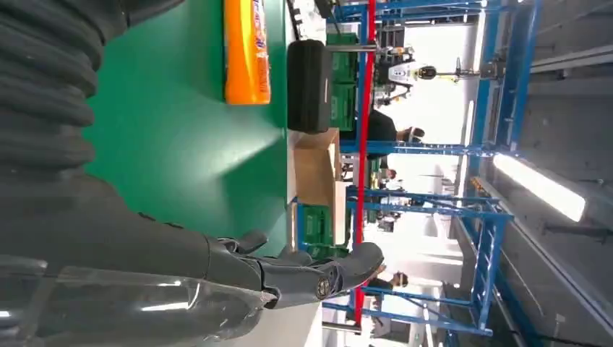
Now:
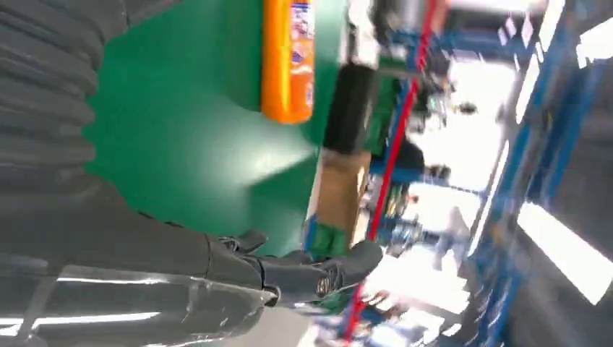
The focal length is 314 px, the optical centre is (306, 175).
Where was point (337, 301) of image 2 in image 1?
hidden
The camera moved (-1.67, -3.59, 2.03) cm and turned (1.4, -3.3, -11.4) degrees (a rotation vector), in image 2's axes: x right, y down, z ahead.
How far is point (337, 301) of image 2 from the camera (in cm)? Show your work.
Match in image 1: hidden, so can't triangulate
Estimated depth ≈ 265.6 cm
